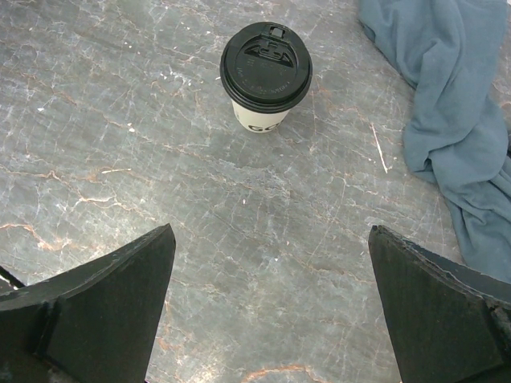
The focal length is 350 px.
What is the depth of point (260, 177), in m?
0.429
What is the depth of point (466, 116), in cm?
40.7
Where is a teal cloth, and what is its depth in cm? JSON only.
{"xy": [438, 36], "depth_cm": 42.0}
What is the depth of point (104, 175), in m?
0.410
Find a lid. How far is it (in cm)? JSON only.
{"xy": [265, 66], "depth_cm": 32.6}
